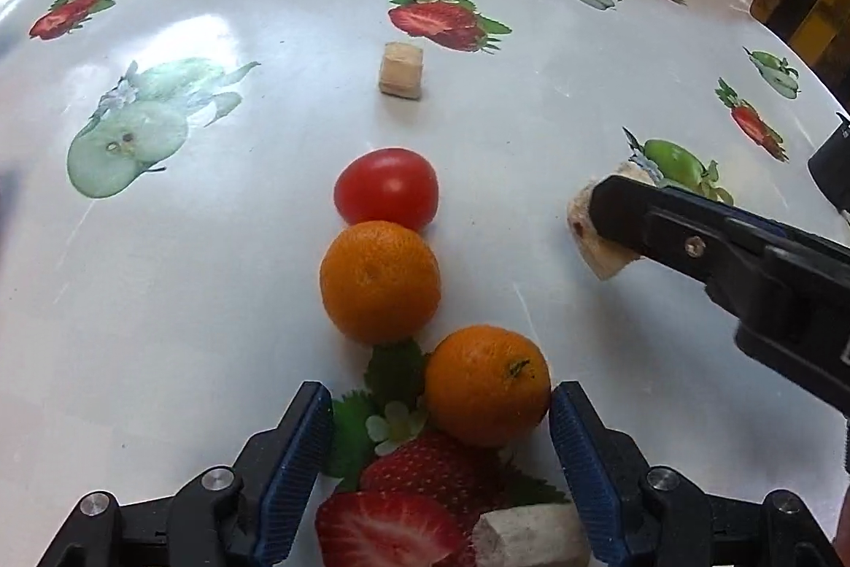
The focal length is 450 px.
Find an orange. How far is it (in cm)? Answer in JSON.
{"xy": [487, 385], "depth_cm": 11.2}
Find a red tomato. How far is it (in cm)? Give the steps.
Pixel: (387, 187)
Endpoints: (335, 182), (438, 193)
Span in the image = √((438 − 335)² + (193 − 182)²) = 104 px
True span ≈ 3.4 cm
Distance = focal length × true span ÷ span in the image = 450 × 3.4 ÷ 104 = 14.7 cm
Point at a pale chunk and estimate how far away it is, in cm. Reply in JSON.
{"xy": [530, 547], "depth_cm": 9.7}
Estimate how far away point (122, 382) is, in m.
0.111
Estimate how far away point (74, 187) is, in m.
0.137
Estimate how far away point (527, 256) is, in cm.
16.6
